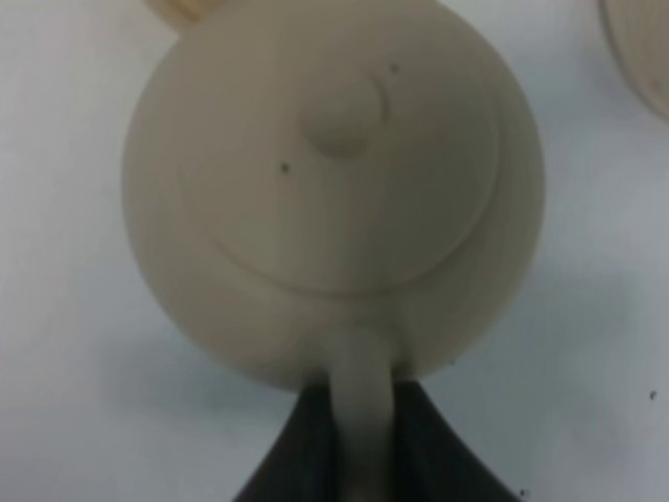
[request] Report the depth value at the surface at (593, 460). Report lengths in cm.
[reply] 25.7
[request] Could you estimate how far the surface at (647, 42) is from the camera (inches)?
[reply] 9.6
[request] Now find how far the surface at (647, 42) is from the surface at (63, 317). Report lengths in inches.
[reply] 9.0
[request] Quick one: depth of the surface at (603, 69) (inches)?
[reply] 9.8
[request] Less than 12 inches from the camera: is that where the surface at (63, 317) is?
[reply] yes
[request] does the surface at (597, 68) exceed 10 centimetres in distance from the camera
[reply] yes
